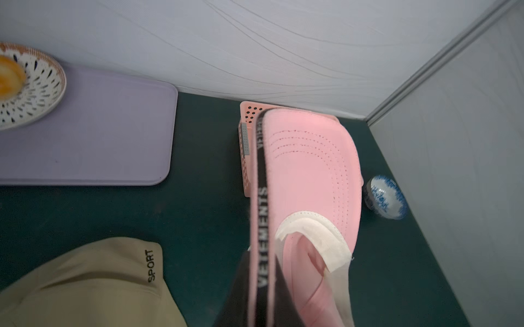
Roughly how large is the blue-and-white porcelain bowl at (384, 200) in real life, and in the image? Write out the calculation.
True span ≈ 12.7 cm
Edges: (366, 184), (407, 211)
Span in the image = sqrt((407 - 366)^2 + (211 - 184)^2) = 49 px
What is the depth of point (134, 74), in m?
0.46
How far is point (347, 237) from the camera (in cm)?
14.6
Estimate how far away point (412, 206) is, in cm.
62.2
